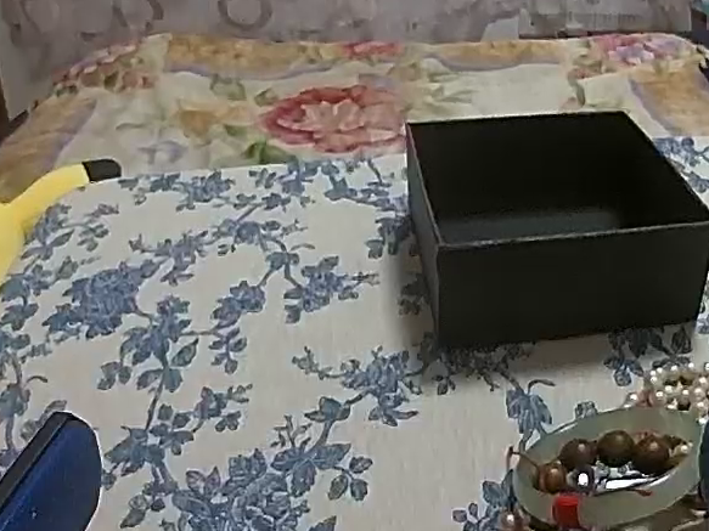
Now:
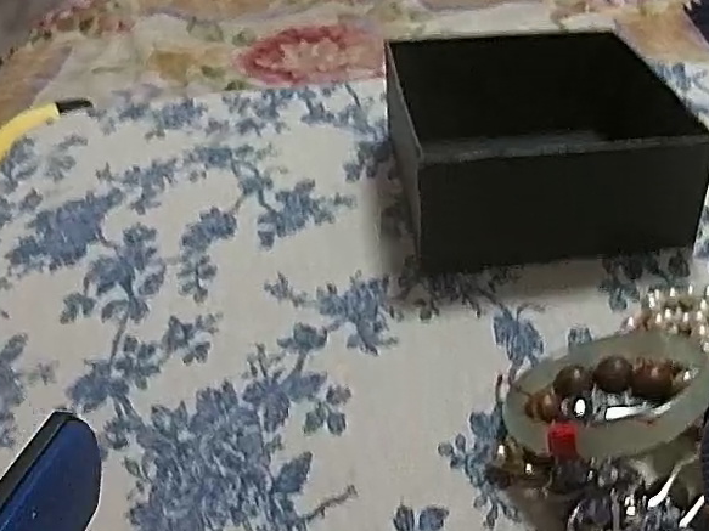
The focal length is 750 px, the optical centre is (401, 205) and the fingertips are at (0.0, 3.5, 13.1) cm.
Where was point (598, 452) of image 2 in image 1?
[599, 521]
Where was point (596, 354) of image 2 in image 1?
[600, 428]
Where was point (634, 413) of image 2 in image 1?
[633, 484]
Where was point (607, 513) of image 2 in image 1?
out of view
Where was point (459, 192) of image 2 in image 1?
[474, 274]
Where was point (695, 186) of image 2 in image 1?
[697, 266]
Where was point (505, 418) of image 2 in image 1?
[514, 487]
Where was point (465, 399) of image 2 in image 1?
[478, 467]
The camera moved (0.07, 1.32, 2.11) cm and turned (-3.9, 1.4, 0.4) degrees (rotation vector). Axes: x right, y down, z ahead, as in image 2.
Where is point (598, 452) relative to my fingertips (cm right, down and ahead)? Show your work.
Same point in image 1: (599, 521)
Lens distortion: too large to triangulate
Depth ≈ 20.2 cm
Right of the camera ≈ 5.7 cm
Down from the camera ≈ 7.1 cm
Offset = (right, down, depth) - fingertips = (5.7, 7.1, 20.2) - (0.0, 3.5, 13.1) = (5.7, 3.6, 7.1) cm
Between the fingers? no
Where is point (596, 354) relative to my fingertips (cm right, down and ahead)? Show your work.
Same point in image 1: (600, 428)
Lens distortion: too large to triangulate
Depth ≈ 25.8 cm
Right of the camera ≈ 7.0 cm
Down from the camera ≈ 5.3 cm
Offset = (right, down, depth) - fingertips = (7.0, 5.3, 25.8) - (0.0, 3.5, 13.1) = (7.0, 1.8, 12.7) cm
Between the fingers? no
